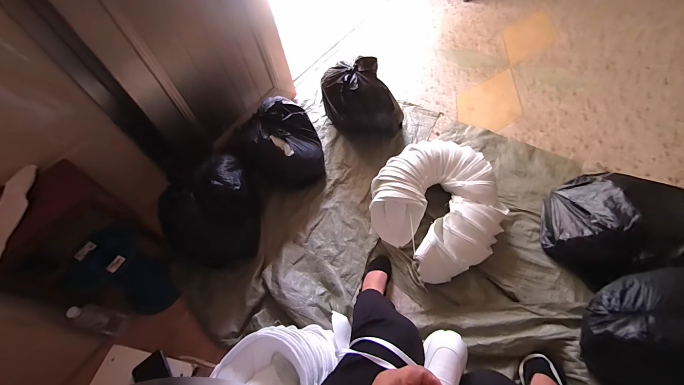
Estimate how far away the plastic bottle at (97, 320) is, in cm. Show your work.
Edges: (66, 310), (124, 327)
Real span: about 19.1 cm
Span in pixels = sqrt((124 - 66)^2 + (327 - 310)^2) = 60 px
Focal length: about 290 px
Distance = focal length * real span / span in pixels = 290 * 19.1 / 60 = 92.3 cm
